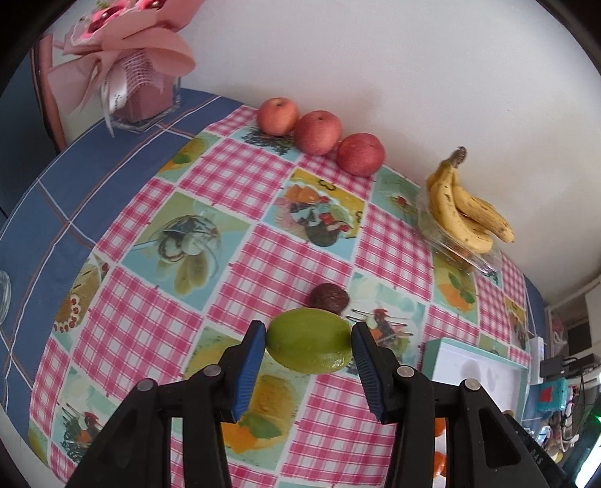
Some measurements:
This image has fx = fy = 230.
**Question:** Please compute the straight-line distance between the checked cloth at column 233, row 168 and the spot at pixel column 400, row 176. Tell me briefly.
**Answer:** 312 mm or so.

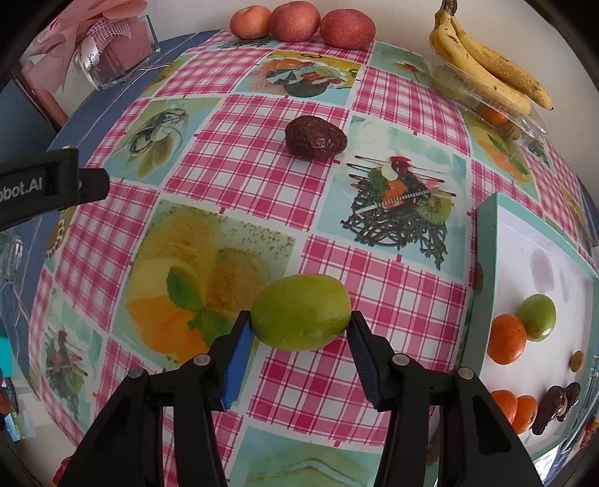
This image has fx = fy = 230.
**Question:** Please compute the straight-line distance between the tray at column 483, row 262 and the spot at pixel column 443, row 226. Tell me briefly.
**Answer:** 43 mm or so.

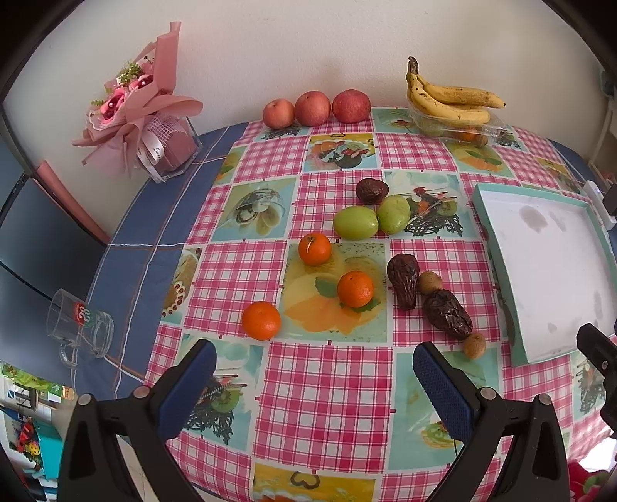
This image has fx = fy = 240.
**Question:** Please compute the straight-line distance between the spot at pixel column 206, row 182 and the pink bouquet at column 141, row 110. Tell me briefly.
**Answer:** 203 mm or so.

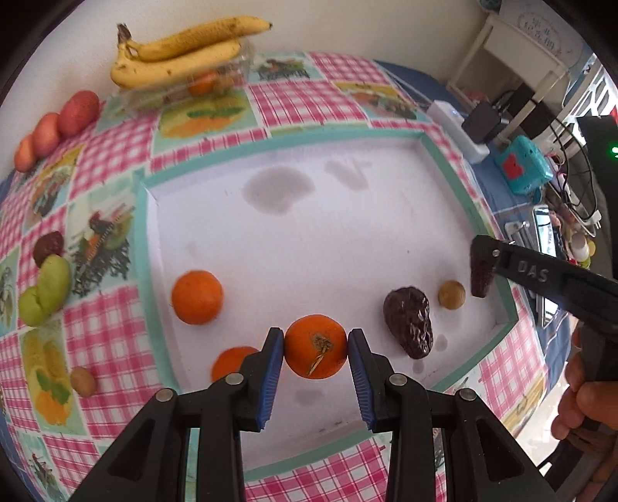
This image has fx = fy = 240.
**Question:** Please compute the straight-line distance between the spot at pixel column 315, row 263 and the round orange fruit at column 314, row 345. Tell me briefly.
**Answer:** 79 mm or so.

